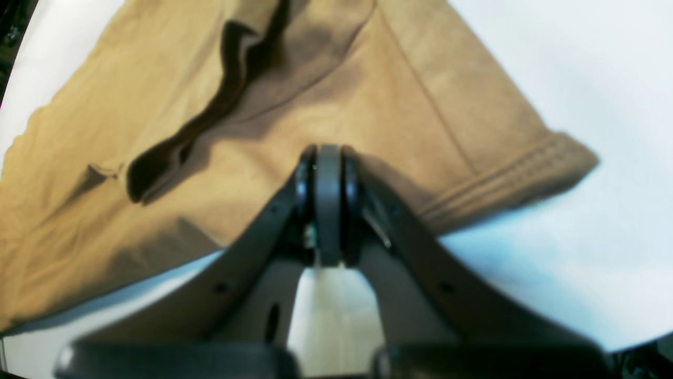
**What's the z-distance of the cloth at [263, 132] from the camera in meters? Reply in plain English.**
It's 0.155 m away.

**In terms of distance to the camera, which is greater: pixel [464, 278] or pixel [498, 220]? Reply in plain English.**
Pixel [498, 220] sits farther back.

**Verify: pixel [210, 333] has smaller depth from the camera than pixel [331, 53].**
Yep

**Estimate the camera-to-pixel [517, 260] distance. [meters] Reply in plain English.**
Estimated at 0.099 m.

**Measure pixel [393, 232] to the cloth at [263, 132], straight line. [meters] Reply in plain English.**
It comes to 0.105 m.

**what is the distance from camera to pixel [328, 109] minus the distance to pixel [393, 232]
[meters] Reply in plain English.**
0.067 m farther.

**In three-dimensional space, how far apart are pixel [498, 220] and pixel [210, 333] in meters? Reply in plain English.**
Just about 0.094 m.

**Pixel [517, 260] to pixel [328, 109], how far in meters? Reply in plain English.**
0.102 m or so.

